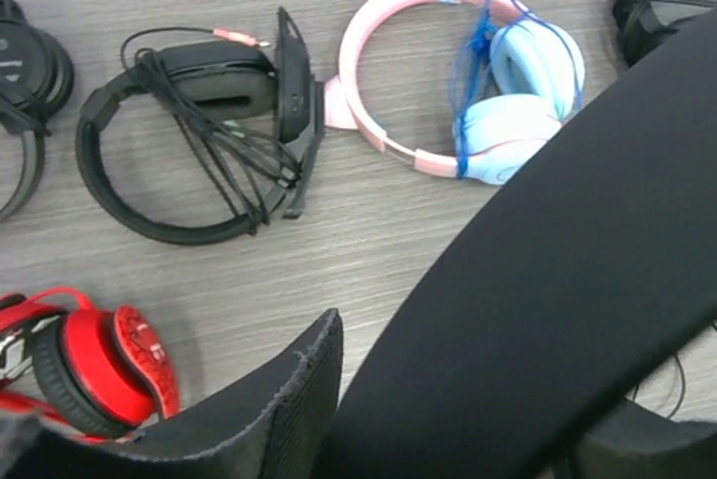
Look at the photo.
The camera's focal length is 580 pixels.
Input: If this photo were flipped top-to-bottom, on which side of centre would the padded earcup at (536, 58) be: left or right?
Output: right
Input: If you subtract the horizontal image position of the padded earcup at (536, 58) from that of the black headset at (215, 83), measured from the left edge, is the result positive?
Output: no
